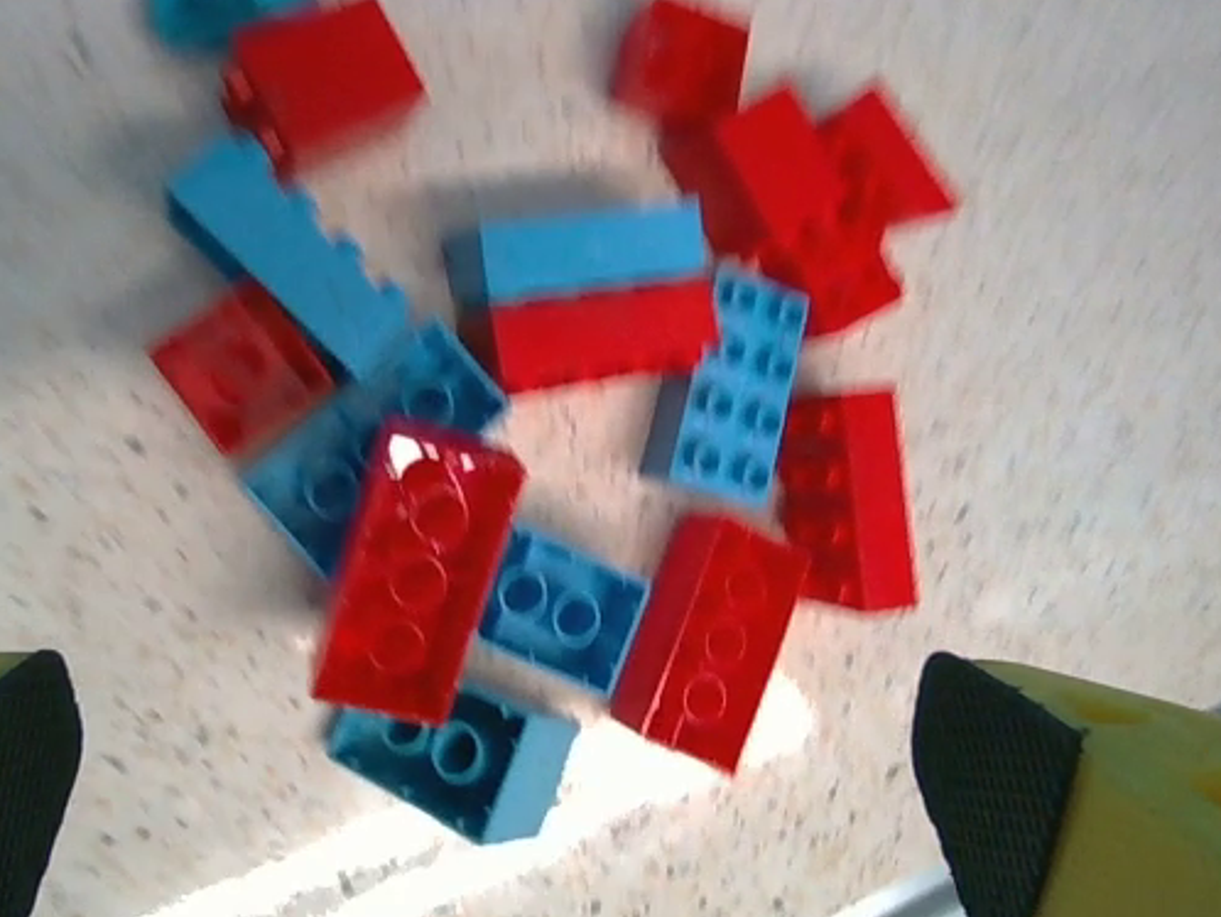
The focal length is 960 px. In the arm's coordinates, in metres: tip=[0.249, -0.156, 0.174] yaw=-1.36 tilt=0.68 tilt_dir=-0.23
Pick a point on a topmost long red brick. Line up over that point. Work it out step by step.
Topmost long red brick: pixel (418, 570)
Going straight down, the gripper lands at: (293, 567)
Error right in the image: about 0.022 m
Error up in the image: about 0.002 m
Image right, in the arm's axes = (cos(yaw), sin(yaw)) = (cos(-1.36), sin(-1.36)) = (0.209, -0.978)
Image up, in the arm's axes = (-sin(yaw), cos(yaw)) = (0.978, 0.209)
Move = error right * image right + error up * image up = 0.022 * (0.209, -0.978) + 0.002 * (0.978, 0.209) = (0.007, -0.021) m
Goal = tip + move = (0.249, -0.156) + (0.007, -0.021) = (0.256, -0.177) m
Length of the move = sqrt(0.007^2 + (-0.021)^2) = 0.022 m
Already lined up (within 0.02 m)? 0.022 >= 0.02, so no
